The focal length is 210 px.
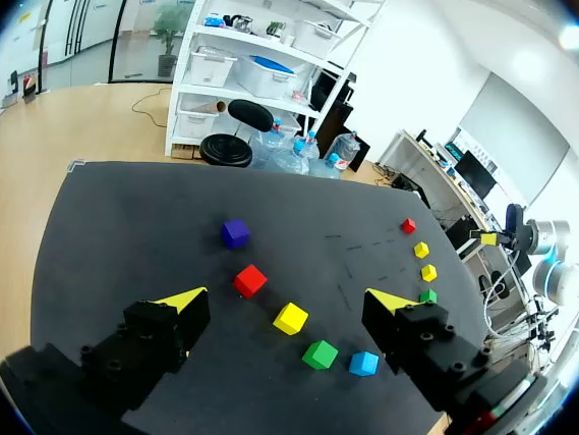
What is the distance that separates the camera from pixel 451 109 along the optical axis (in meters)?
2.23

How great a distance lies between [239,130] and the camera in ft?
4.95

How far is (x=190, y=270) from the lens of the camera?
0.26 m

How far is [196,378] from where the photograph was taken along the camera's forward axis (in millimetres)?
176

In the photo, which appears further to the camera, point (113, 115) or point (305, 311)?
point (113, 115)

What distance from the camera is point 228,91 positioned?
3.830 feet

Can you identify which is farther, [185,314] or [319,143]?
[319,143]

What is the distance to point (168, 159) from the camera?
4.518 ft

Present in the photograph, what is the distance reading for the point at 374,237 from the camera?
488 mm

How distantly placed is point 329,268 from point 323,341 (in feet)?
0.48

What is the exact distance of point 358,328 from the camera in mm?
308

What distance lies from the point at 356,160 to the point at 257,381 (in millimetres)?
2395

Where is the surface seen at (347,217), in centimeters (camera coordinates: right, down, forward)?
(13.7, 0.0, 49.3)

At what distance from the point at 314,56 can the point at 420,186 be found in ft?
7.72

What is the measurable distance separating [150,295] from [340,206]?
43.8 centimetres

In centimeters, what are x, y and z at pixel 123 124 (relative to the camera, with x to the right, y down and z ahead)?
(-152.6, -84.7, 139.4)

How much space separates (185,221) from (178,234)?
0.092ft

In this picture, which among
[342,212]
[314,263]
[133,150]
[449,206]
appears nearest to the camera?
[314,263]

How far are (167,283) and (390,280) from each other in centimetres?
41.9

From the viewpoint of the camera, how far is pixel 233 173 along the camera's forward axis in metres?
0.42

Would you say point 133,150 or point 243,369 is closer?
point 243,369

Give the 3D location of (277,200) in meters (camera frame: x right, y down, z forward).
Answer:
(-0.024, -0.035, 0.429)

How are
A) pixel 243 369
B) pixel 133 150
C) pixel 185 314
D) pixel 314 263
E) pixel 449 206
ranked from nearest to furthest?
pixel 185 314
pixel 243 369
pixel 314 263
pixel 133 150
pixel 449 206
